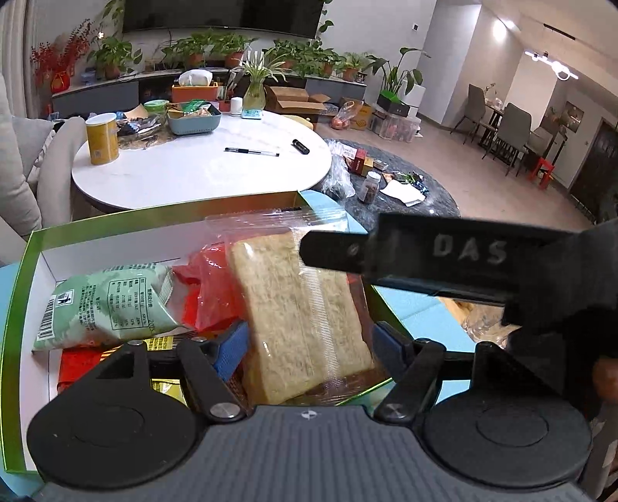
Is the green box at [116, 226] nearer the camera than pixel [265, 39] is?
Yes.
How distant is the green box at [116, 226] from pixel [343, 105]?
2.45 meters.
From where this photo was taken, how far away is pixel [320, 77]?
2.11 meters.
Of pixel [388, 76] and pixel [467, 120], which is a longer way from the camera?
Pixel [467, 120].
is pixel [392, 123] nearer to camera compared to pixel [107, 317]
No.
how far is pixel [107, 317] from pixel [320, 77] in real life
2.52 meters.
